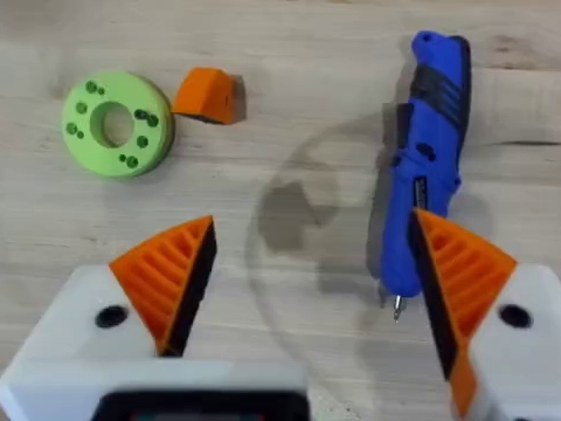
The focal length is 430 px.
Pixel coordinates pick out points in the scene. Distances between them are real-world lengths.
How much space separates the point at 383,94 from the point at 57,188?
0.971ft

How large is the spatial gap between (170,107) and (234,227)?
0.117 m

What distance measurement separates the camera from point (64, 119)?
360mm

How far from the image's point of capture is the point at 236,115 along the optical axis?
0.364m

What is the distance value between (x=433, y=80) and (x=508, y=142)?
91 mm

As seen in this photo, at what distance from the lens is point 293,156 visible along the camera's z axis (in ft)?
1.190

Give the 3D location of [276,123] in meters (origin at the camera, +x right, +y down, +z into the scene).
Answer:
(-0.003, -0.074, 0.361)

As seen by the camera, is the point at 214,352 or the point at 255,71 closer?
the point at 255,71

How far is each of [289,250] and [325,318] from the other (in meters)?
0.068

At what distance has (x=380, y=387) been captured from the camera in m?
0.380

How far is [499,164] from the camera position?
0.345 metres

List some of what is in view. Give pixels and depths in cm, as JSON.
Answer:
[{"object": "blue screwdriver", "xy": [430, 153], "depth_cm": 31.3}]

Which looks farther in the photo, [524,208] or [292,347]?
[292,347]

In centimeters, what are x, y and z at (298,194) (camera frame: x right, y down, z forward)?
(1.6, -1.4, 36.6)

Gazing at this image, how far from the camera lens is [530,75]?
0.334 m

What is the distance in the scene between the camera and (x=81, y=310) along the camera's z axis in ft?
0.417

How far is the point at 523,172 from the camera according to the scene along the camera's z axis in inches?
13.55
